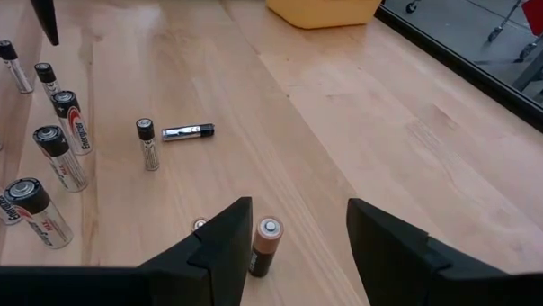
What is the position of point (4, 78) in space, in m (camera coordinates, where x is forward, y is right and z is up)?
(0.267, -0.245, 0.068)

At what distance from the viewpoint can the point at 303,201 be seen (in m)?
0.224

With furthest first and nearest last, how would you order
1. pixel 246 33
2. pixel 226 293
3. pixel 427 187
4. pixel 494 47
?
1. pixel 494 47
2. pixel 246 33
3. pixel 427 187
4. pixel 226 293

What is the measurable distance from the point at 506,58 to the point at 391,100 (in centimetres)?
358.2

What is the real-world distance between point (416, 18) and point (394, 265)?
157.75 inches

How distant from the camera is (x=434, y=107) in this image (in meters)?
0.361

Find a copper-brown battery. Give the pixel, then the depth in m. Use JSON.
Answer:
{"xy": [265, 245], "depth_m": 0.149}

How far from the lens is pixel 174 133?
243mm

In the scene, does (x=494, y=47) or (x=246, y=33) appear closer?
(x=246, y=33)

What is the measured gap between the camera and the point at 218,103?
0.295m

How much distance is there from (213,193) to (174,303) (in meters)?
0.178

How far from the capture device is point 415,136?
311 mm

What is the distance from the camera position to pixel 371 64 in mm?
417

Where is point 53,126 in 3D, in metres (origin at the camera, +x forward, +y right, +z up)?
(0.171, -0.128, 0.016)

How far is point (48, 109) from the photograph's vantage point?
249mm

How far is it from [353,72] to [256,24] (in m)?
0.169

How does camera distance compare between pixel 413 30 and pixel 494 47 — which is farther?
pixel 494 47

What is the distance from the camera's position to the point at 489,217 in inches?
9.61
